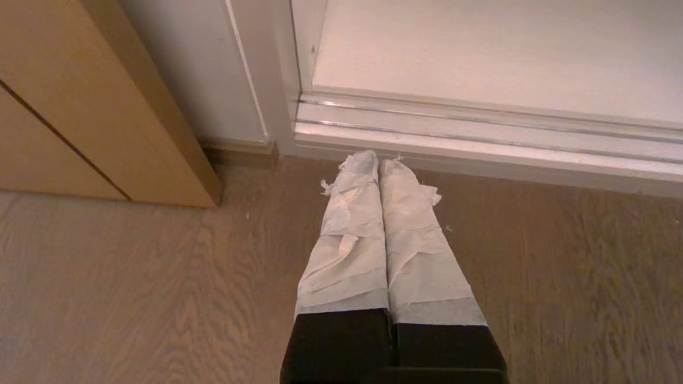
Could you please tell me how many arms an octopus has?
Eight
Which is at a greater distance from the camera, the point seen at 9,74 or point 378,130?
point 378,130
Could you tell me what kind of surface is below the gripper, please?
A brown wood-grain floor.
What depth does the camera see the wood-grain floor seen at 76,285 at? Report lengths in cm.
70.0
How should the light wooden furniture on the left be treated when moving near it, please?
Move slowly and avoid scratching it.
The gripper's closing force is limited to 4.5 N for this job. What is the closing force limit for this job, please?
4.5 N
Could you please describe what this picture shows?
A gripper with two fingers wrapped in pale tape points down at a brown floor, near a white door frame or sliding track and a light wooden cabinet.
